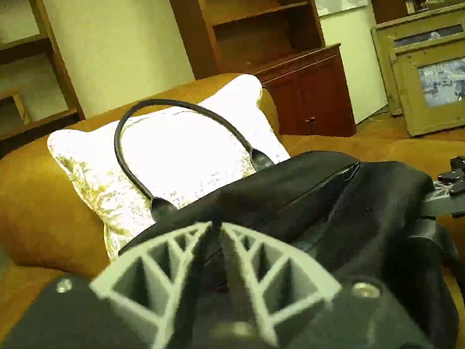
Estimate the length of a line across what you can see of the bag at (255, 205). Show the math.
Physical size ≈ 45.2 cm
Edge pixels: (117, 158), (441, 268)
Size in pixels = √((441 - 117)² + (268 - 158)²) = 342 px
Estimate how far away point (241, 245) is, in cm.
10.0
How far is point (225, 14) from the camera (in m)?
2.01
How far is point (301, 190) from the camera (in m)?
0.40
